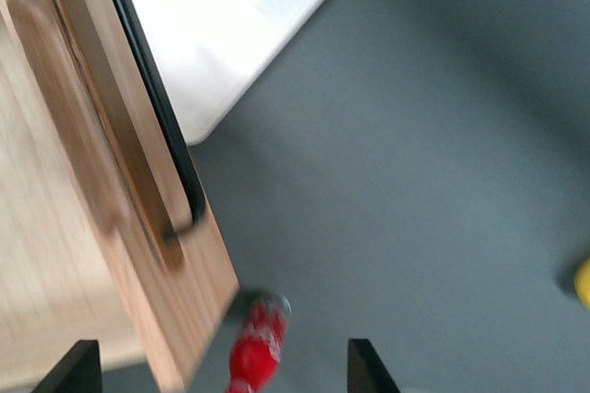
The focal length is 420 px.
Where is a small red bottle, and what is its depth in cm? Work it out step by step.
Position in the image: (257, 350)
Opposite edges: (233, 349), (277, 369)
Size in the image = sqrt((277 - 233)^2 + (369 - 349)^2) = 48 px
True size: about 5.1 cm
Distance from the camera = focal length * true size / size in the image = 420 * 5.1 / 48 = 44.6 cm
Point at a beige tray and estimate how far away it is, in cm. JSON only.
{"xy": [219, 19], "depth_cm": 47.0}
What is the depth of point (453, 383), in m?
0.522
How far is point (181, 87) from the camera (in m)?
0.498
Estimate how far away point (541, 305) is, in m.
0.476
